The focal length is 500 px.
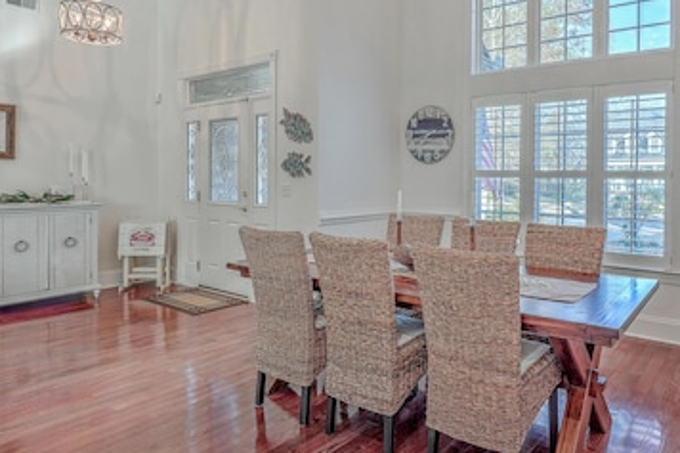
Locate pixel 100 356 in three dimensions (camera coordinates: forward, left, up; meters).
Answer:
(3.84, 1.62, -0.87)

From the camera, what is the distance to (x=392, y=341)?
2324 mm

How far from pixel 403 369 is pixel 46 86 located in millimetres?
4984

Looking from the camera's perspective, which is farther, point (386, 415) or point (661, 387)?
point (661, 387)

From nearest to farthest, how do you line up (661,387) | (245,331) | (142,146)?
(661,387)
(245,331)
(142,146)

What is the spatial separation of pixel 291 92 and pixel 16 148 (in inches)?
112

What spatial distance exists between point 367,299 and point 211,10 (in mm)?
4408

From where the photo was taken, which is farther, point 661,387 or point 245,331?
point 245,331

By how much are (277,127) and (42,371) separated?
257cm

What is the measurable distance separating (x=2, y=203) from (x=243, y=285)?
2.23 metres

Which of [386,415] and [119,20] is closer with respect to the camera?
[386,415]

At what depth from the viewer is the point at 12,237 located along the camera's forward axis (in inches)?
195

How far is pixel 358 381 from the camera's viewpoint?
2.46m

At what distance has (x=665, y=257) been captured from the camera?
3.61m

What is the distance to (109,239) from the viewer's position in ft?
19.9

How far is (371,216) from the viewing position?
196 inches

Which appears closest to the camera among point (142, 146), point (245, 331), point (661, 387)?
point (661, 387)

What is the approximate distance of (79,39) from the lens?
457cm

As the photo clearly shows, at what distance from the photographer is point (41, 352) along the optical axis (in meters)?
3.95

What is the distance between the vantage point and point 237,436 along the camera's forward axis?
8.75 ft

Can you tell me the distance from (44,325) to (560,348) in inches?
164

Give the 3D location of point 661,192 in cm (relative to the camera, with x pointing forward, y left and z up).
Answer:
(357, -249, 26)

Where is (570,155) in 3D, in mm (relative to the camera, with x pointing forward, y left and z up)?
(4022, -1972, 604)
